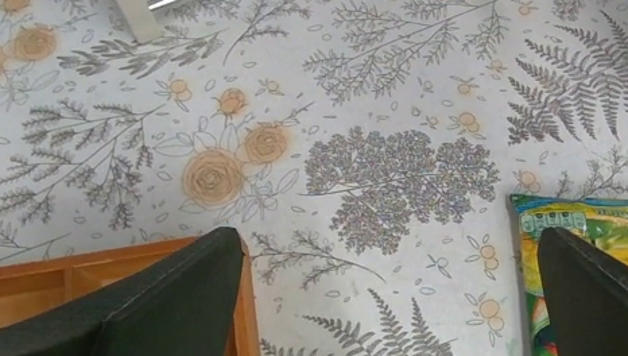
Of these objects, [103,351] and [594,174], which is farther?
[594,174]

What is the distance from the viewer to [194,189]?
0.391 m

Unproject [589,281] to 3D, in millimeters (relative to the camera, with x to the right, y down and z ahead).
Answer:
(53, 20, 106)

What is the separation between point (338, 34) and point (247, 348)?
0.230 m

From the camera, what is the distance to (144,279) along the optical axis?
0.355 feet

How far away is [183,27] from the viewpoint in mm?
430

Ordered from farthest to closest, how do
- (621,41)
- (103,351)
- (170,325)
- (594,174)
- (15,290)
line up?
(621,41) > (594,174) > (15,290) > (170,325) > (103,351)

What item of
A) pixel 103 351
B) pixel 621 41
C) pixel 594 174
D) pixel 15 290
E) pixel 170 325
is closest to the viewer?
pixel 103 351

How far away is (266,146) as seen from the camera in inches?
15.70

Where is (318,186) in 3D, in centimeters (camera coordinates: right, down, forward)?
(0.4, 0.5, 38.9)

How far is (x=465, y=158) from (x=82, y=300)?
325mm

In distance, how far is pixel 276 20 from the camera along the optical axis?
0.430 m

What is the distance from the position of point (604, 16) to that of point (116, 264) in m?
0.389

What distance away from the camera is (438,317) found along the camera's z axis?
1.179 feet

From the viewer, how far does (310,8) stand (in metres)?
0.433

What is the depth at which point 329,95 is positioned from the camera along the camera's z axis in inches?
16.14

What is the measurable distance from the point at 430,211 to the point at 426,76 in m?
0.101

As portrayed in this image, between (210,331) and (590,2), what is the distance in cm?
42.4

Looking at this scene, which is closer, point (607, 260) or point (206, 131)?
point (607, 260)

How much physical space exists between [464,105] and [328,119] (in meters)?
0.098

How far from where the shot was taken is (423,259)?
0.371 meters

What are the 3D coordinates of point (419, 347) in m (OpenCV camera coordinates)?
(0.066, 0.104, 0.354)
